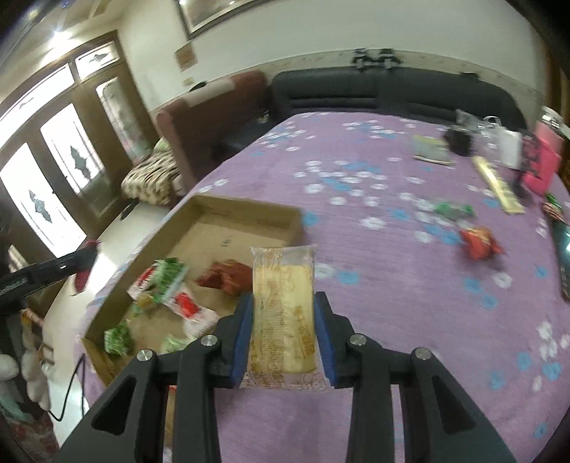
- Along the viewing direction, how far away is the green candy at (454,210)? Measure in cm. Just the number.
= 22.2
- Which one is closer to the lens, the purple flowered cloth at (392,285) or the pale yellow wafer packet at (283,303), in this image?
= pale yellow wafer packet
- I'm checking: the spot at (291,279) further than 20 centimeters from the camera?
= No
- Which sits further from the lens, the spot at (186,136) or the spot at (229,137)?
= spot at (229,137)
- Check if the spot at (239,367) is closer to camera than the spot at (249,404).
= Yes
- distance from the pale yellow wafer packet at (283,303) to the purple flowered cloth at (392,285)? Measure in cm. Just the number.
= 13.9
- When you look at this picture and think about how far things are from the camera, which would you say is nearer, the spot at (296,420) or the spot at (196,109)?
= spot at (296,420)
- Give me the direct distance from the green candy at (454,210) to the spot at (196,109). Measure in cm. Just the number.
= 138.3
